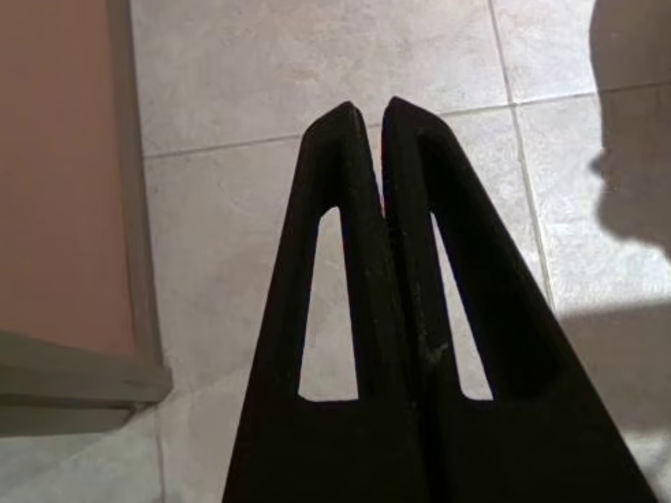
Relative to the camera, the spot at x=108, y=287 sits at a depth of 561mm.
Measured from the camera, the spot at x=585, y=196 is 704mm away.
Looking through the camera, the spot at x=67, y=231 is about 485mm away.
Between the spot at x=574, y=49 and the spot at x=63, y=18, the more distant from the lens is the spot at x=574, y=49.
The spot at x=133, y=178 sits 666mm from the camera.
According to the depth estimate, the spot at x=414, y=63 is 732mm from the camera.
